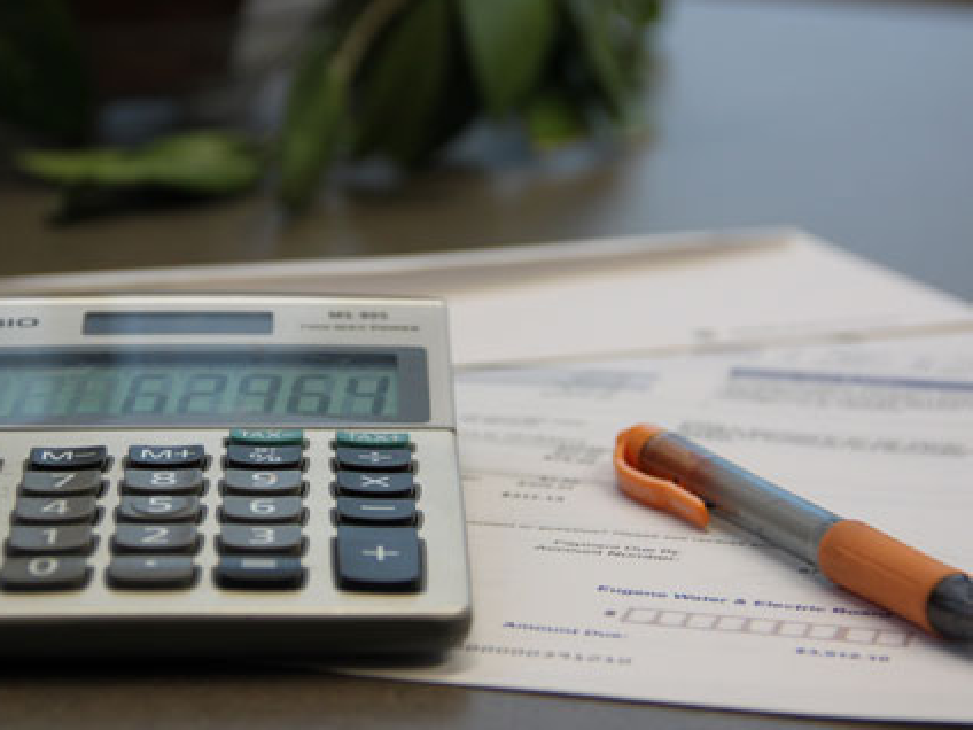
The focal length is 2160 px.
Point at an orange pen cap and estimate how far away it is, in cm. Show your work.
Position in the image: (650, 483)
Opposite edges: (618, 435), (698, 526)
Span in pixels = sqrt((698 - 618)^2 + (526 - 435)^2) = 121 px
Physical span ≈ 2.3 cm
Distance from the camera = focal length * physical span / span in pixels = 2160 * 2.3 / 121 = 41.1 cm
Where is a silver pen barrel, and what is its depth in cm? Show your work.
Position in the image: (740, 494)
Opposite edges: (645, 444), (820, 540)
Span in pixels = sqrt((820 - 645)^2 + (540 - 444)^2) = 200 px
Physical span ≈ 3.6 cm
Distance from the camera = focal length * physical span / span in pixels = 2160 * 3.6 / 200 = 38.9 cm
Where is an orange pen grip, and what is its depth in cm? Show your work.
Position in the image: (882, 570)
Opposite edges: (822, 538), (930, 593)
Span in pixels = sqrt((930 - 822)^2 + (593 - 538)^2) = 121 px
Physical span ≈ 2.1 cm
Distance from the camera = focal length * physical span / span in pixels = 2160 * 2.1 / 121 = 37.5 cm
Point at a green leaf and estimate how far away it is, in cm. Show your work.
Position in the image: (154, 166)
Opposite edges: (21, 166), (260, 164)
Span in pixels = sqrt((260 - 21)^2 + (166 - 164)^2) = 239 px
Physical span ≈ 6.4 cm
Distance from the camera = focal length * physical span / span in pixels = 2160 * 6.4 / 239 = 57.8 cm
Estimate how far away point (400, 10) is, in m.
0.59
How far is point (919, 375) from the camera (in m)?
0.47
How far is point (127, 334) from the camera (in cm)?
41.0
